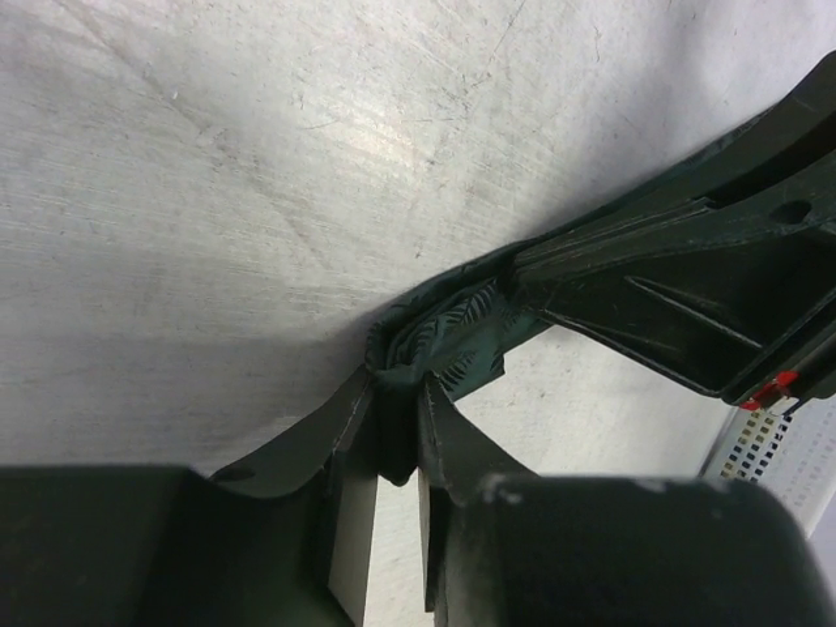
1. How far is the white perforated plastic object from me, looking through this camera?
51.2 cm.
